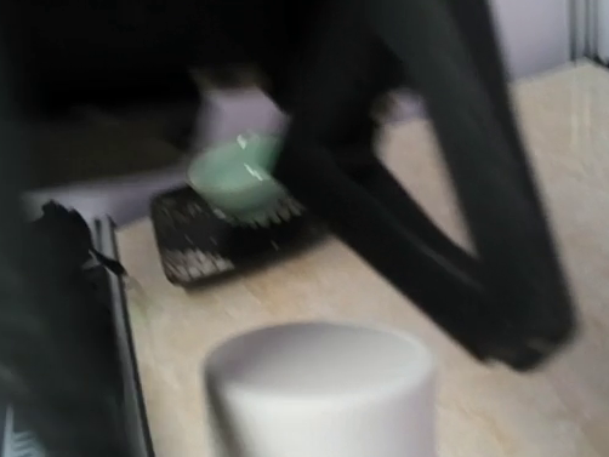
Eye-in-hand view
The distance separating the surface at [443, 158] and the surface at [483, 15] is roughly 26 millimeters.
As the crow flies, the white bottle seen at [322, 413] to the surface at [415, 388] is 12 millimeters.
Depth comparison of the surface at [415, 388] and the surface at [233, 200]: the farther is the surface at [233, 200].
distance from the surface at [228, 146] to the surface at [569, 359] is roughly 432 millimeters
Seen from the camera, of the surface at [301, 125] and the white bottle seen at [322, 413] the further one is the surface at [301, 125].
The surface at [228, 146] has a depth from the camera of 701 millimeters.
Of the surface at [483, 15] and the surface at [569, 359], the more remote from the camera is the surface at [569, 359].
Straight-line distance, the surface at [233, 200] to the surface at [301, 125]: 510 millimeters.
